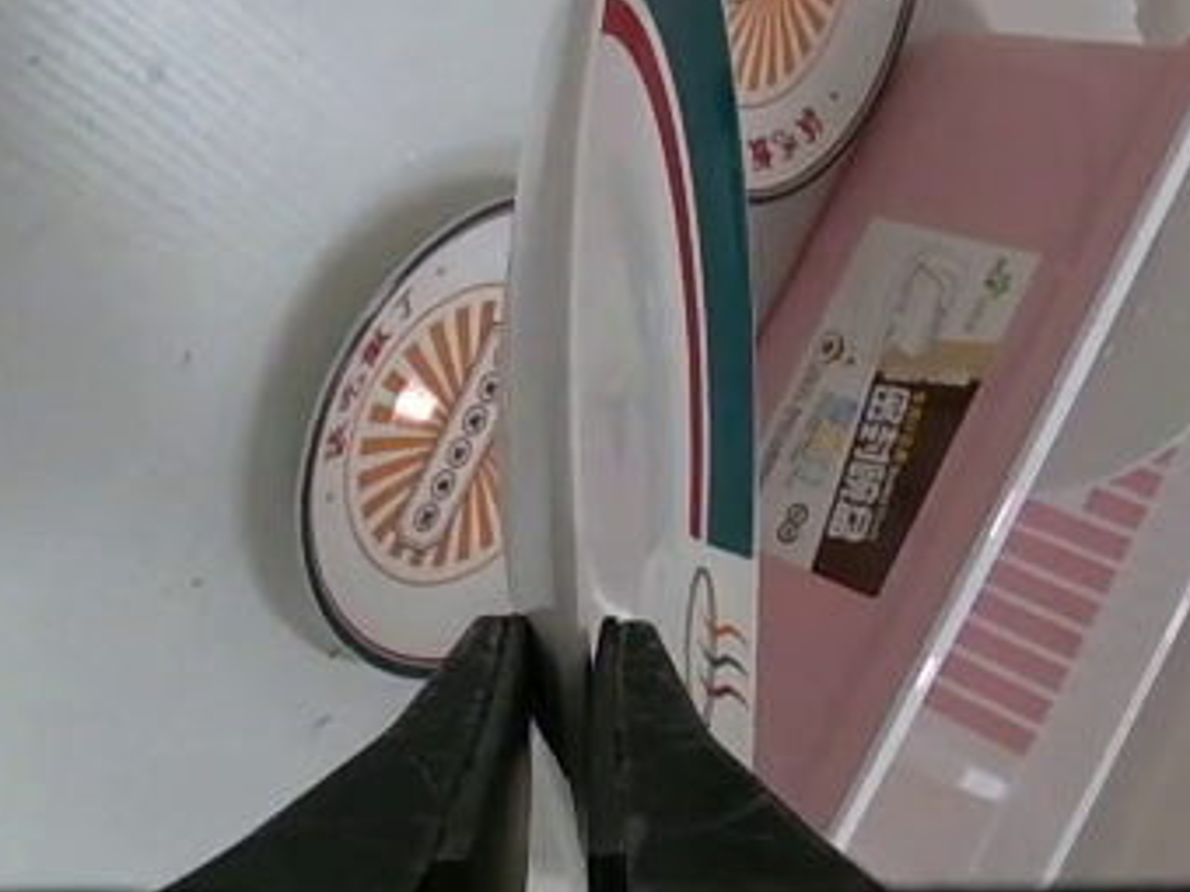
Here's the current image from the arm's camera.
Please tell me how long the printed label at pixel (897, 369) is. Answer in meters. About 0.15 m.
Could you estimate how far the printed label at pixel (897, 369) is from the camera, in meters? About 0.55 m.
